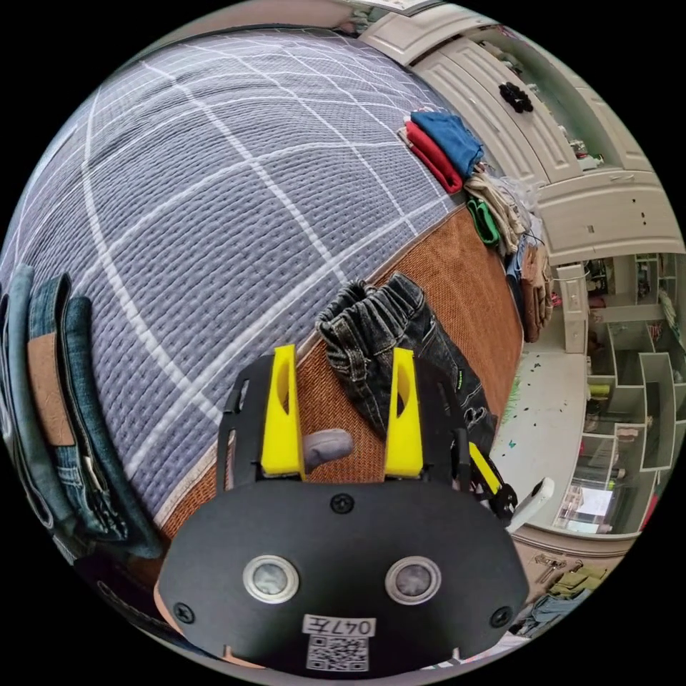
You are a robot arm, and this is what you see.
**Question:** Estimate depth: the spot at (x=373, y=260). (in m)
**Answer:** 0.357 m.

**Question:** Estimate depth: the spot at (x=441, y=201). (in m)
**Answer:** 0.528 m.

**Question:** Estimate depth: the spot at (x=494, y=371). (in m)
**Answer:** 0.687 m.

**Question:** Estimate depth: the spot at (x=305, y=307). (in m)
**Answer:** 0.283 m.

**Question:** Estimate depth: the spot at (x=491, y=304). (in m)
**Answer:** 0.688 m.

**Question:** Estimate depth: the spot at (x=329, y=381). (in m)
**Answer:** 0.304 m.

